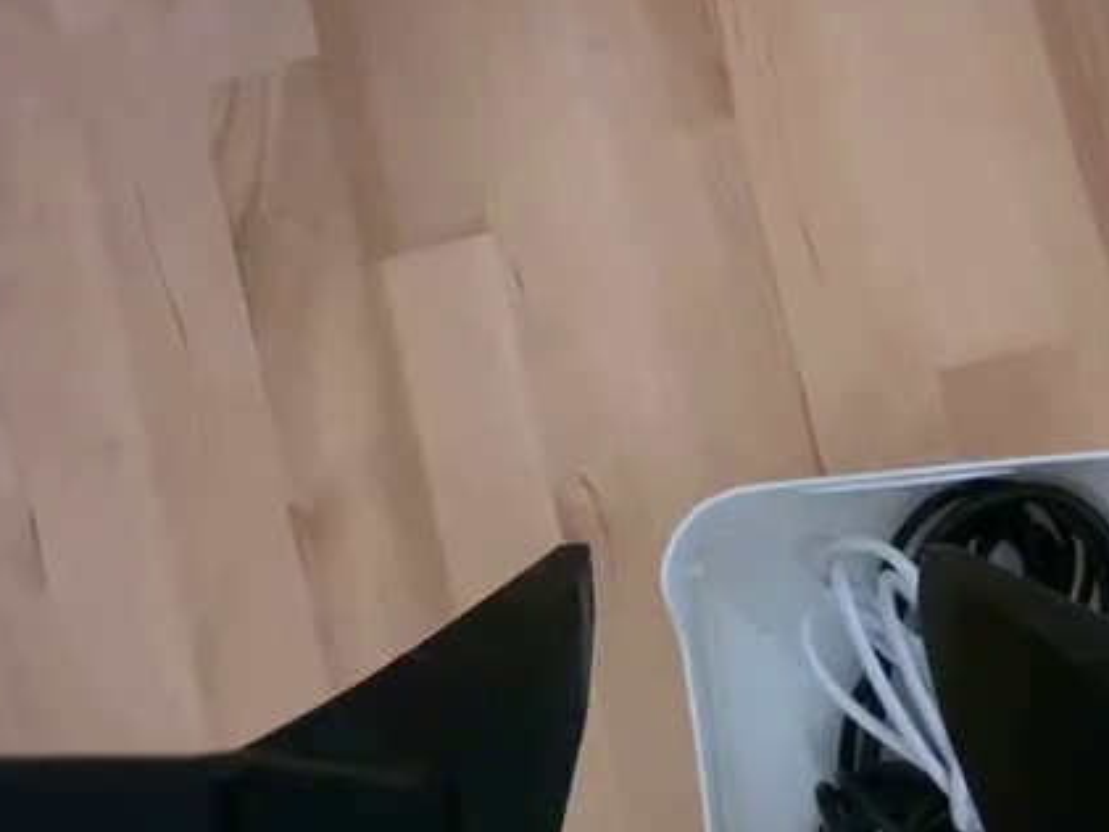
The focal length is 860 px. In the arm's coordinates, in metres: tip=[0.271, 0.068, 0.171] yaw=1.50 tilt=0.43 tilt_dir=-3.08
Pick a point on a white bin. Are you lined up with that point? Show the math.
White bin: at (741, 585)
Spot straight below the gripper: (748, 520)
Gap right in the image ≈ -0.002 m
Gap up in the image ≈ -0.022 m
Image right, in the arm's axes = (cos(yaw), sin(yaw)) = (cos(1.50), sin(1.50)) = (0.071, 0.997)
Image up, in the arm's axes = (-sin(yaw), cos(yaw)) = (-0.997, 0.071)
Move = gap right × image right + gap up × image up = -0.002 × (0.071, 0.997) + (-0.022) × (-0.997, 0.071) = (0.022, -0.004) m
Goal = tip + move = (0.271, 0.068) + (0.022, -0.004) = (0.293, 0.064) m
Distance to move = √(0.022² + (-0.004)²) = 0.022 m
Lined up (within 0.02 m)? 0.022 ≥ 0.02, so no
